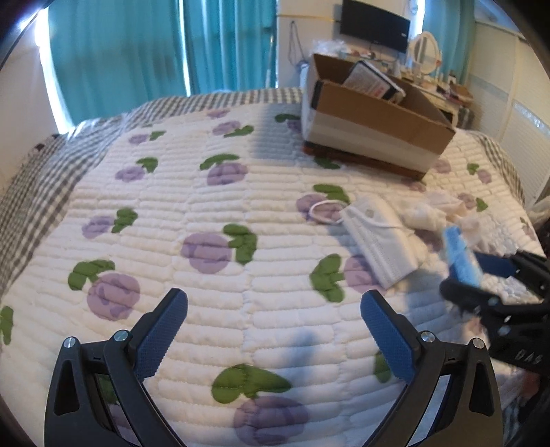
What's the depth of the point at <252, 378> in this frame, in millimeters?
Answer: 113 millimeters
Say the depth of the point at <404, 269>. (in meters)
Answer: 0.15 meters
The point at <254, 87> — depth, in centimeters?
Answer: 175 centimeters
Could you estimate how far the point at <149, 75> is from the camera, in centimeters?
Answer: 101 centimeters
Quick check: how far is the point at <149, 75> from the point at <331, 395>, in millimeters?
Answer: 1780 millimeters
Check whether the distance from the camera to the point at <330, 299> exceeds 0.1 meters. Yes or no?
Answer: Yes
